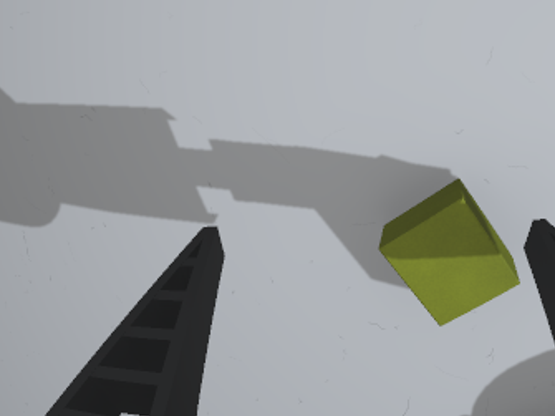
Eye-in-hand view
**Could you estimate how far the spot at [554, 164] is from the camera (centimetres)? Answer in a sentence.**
The range from the camera to the spot at [554, 164] is 12.4 cm.

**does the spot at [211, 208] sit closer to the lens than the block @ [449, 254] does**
no

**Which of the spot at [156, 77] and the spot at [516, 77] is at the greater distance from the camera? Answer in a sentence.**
In terms of distance to the camera, between the spot at [156, 77] and the spot at [516, 77] the larger belongs to the spot at [156, 77].

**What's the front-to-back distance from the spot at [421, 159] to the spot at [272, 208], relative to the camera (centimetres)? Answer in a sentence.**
In this image, the spot at [272, 208] is behind the spot at [421, 159] by roughly 2.3 cm.

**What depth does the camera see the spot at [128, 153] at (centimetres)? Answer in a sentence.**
The estimated depth of the spot at [128, 153] from the camera is 17.0 cm.

